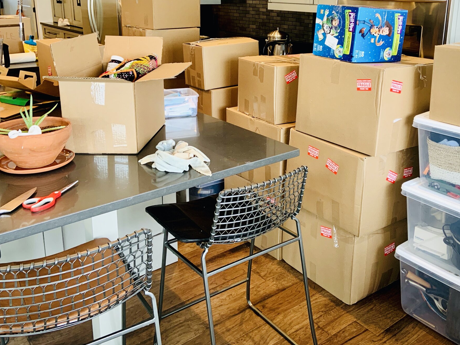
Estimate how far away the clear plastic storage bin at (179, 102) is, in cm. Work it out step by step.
Edges: (164, 102), (197, 102)
Actual size: about 15.3 cm
Size in pixels = 197 - 164 = 33 px
Focal length: about 470 px
Distance = focal length * actual size / size in pixels = 470 * 15.3 / 33 = 217.9 cm
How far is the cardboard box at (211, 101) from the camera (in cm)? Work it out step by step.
Edges: (190, 86), (237, 86)
Actual size: about 28.6 cm
Size in pixels = 237 - 190 = 47 px
Distance = focal length * actual size / size in pixels = 470 * 28.6 / 47 = 286.0 cm
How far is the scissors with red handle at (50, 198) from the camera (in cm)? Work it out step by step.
Edges: (22, 204), (78, 182)
Actual size: about 15.8 cm
Size in pixels = sqrt((78 - 22)^2 + (204 - 182)^2) = 60 px
Distance = focal length * actual size / size in pixels = 470 * 15.8 / 60 = 123.8 cm
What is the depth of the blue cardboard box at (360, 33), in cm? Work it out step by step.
Edges: (314, 31), (404, 38)
Actual size: about 37.7 cm
Size in pixels = sqrt((404 - 314)^2 + (38 - 31)^2) = 90 px
Distance = focal length * actual size / size in pixels = 470 * 37.7 / 90 = 196.9 cm
